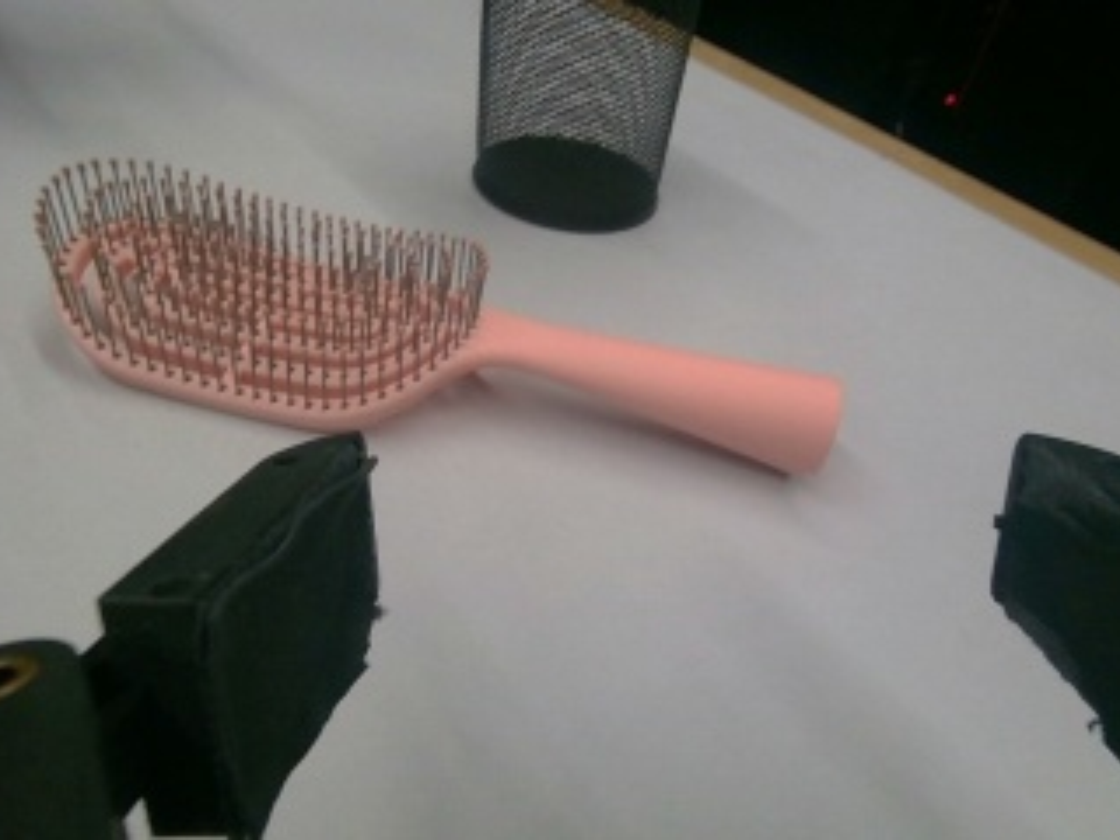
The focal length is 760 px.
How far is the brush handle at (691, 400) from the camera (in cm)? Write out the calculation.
Real size ≈ 10.3 cm
Edge pixels: (469, 356), (836, 430)
Apparent size = √((836 − 469)² + (430 − 356)²) = 374 px
Distance from the camera = focal length × real size ÷ apparent size = 760 × 10.3 ÷ 374 = 20.9 cm
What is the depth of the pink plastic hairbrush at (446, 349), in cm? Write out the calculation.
Real size ≈ 21.8 cm
Edge pixels: (46, 253), (832, 443)
Apparent size = √((832 − 46)² + (443 − 253)²) = 809 px
Distance from the camera = focal length × real size ÷ apparent size = 760 × 21.8 ÷ 809 = 20.5 cm
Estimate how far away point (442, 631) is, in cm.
16.9
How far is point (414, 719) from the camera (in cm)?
15.3
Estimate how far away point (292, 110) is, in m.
0.348
